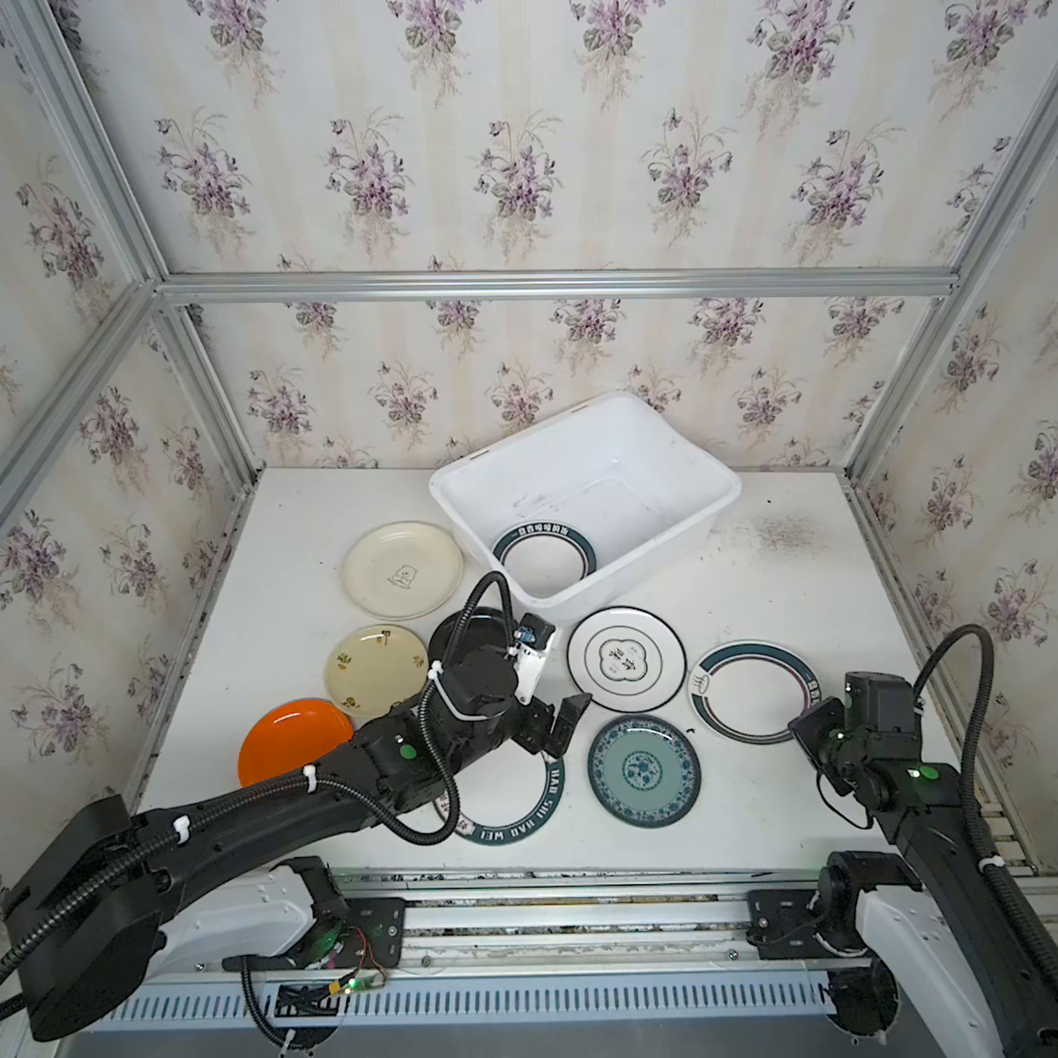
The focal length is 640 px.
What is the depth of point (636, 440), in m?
1.123
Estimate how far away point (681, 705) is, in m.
0.923
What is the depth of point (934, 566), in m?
1.072
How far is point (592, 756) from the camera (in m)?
0.867
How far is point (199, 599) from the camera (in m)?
1.098
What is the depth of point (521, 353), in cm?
112.9
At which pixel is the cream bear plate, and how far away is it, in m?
(398, 569), 1.081 m
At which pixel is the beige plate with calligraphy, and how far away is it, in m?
(367, 665), 0.970 m
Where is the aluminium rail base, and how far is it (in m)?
(1014, 947), 0.464 m
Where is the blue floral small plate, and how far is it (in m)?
(644, 771), 0.864 m
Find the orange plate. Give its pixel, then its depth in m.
(278, 744), 0.877 m
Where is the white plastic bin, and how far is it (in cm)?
(616, 470), 123.5 cm
